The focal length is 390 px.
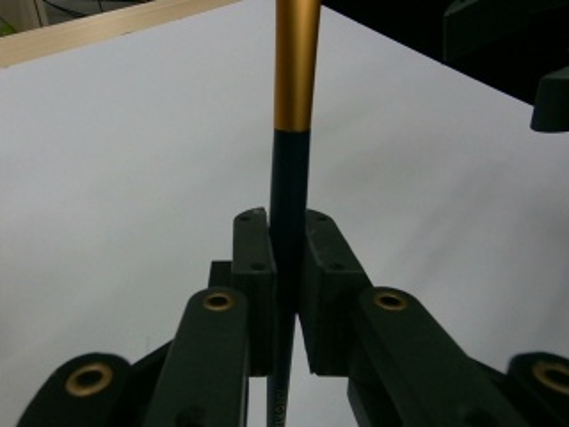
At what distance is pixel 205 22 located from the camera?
457 millimetres

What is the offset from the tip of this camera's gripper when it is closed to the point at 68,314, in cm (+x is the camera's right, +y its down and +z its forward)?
(-11.7, 4.7, 8.6)

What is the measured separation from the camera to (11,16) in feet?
4.90

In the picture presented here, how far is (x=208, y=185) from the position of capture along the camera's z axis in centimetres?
28.4

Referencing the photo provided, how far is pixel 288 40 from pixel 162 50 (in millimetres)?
369

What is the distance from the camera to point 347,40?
19.55 inches

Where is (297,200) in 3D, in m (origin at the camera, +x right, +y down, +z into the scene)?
(0.003, -0.003, 0.091)

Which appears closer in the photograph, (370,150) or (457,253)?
(457,253)

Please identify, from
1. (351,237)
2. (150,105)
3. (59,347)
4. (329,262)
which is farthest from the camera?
(150,105)

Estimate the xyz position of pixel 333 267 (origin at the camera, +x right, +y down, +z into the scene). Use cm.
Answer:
(1.0, 1.1, 8.3)

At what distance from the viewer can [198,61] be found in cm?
39.4

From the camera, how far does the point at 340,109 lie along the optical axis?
1.276 ft

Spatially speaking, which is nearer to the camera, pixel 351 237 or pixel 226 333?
pixel 226 333

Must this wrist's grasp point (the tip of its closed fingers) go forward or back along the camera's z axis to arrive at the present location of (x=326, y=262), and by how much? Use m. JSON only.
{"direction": "back", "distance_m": 0.031}

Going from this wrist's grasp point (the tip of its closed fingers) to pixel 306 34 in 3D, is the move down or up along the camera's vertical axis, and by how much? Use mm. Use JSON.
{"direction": "up", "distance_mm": 43}

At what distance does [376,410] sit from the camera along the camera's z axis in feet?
0.23

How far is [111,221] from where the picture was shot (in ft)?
0.80

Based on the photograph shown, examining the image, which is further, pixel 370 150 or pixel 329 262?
pixel 370 150

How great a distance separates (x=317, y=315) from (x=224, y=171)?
229mm

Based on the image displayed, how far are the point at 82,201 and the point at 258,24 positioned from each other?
34.0 centimetres

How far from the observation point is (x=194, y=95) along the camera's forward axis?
35.5 cm

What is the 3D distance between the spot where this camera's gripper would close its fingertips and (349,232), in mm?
177

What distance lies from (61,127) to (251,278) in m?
0.29

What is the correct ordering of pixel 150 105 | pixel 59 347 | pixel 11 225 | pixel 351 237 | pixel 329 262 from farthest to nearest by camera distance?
pixel 150 105 → pixel 351 237 → pixel 11 225 → pixel 59 347 → pixel 329 262

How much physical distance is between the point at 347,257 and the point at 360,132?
302 millimetres

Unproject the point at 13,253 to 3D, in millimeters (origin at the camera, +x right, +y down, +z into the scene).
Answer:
(-161, 24, 215)

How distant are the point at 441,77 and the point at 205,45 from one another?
28.2 cm
